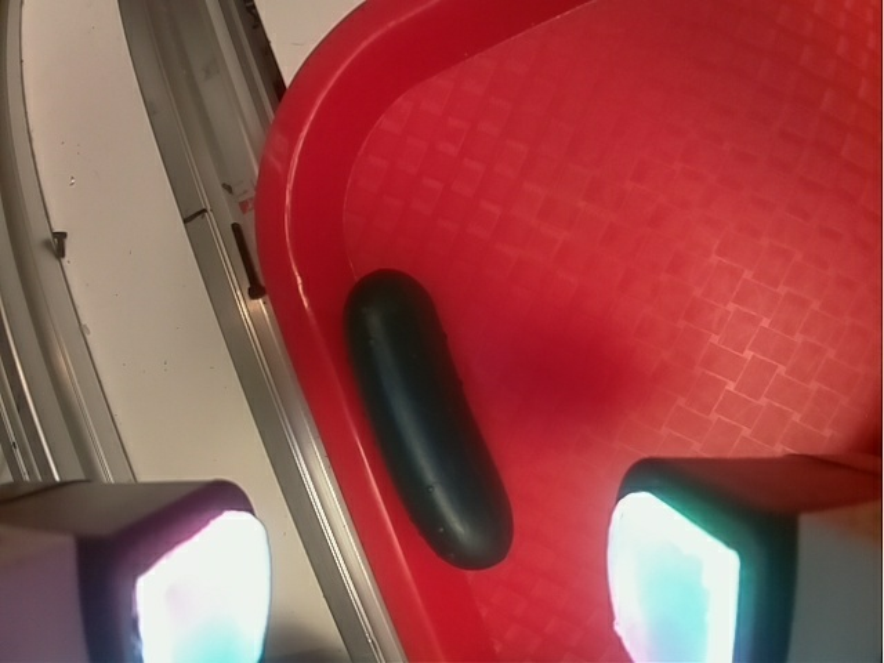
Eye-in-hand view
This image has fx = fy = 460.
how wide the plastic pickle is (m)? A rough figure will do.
0.02m.
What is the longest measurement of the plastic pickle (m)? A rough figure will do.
0.07m.
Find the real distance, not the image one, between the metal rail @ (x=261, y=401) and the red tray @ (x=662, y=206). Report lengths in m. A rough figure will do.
0.12m.
